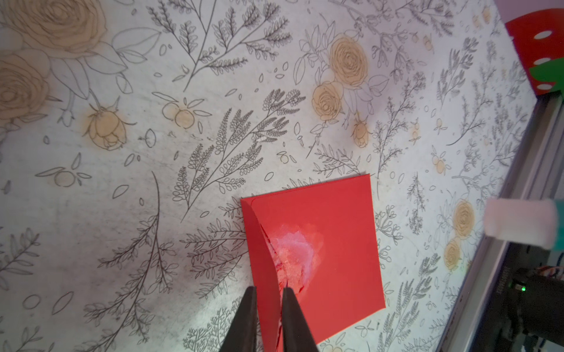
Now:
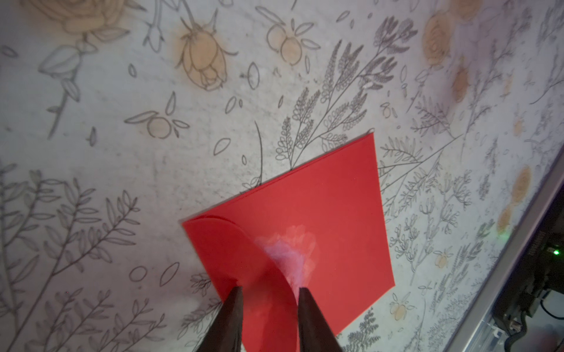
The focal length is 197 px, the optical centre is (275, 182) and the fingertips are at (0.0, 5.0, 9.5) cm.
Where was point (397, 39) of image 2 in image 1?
[286, 104]
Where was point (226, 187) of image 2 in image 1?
[123, 225]
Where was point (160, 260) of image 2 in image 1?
[55, 289]
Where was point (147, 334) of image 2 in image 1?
out of view
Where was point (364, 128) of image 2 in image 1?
[262, 173]
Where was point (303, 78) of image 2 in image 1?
[196, 137]
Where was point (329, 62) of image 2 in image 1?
[221, 124]
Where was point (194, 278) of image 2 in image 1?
[88, 308]
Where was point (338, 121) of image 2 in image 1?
[234, 168]
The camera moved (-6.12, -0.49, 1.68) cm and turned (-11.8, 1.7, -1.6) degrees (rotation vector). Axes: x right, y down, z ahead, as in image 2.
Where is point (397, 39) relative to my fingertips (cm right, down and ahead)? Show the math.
Same point in image 1: (286, 104)
Lens distortion: small
Without the rotation = (286, 104) rotated by (11.8, -1.7, 1.6) degrees = (284, 53)
Shift in x = 284 - 397 = -113 px
Pixels from centre = 284 - 275 = 9 px
Depth = (focal length * move right - pixels from centre * move ahead) / shift = (197 * (-6.12) - 9 * 1.68) / (-113) = (-1205.64 - 15.12) / (-113) = -1220.76 / (-113) = 10.8 cm
Right of the camera: about 6.7 cm
Down from the camera: about -7.4 cm
From the fingertips = (right, down, depth) - fingertips = (6.7, -7.4, 10.8) - (0.0, 5.0, 9.5) = (6.7, -12.4, 1.3) cm
Between the fingers? no
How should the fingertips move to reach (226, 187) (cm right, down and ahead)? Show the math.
Same point in image 1: (123, 225)
Lens distortion: small
Without the rotation = (123, 225) rotated by (11.8, -1.7, 1.6) degrees = (116, 180)
Shift in x = 116 - 226 = -110 px
Pixels from centre = 116 - 275 = -159 px
Depth = (focal length * move right - pixels from centre * move ahead) / shift = (197 * (-6.12) - (-159) * 1.68) / (-110) = (-1205.64 - (-267.12)) / (-110) = -938.52 / (-110) = 8.5 cm
Right of the camera = (x - centre x) * depth / focal length = (226 - 275) * 8.5 / 197 = -2.1 cm
Down from the camera = (y - centre y) * depth / focal length = (187 - 182) * 8.5 / 197 = 0.2 cm
From the fingertips = (right, down, depth) - fingertips = (-2.1, 0.2, 8.5) - (0.0, 5.0, 9.5) = (-2.1, -4.8, -1.0) cm
Between the fingers? no
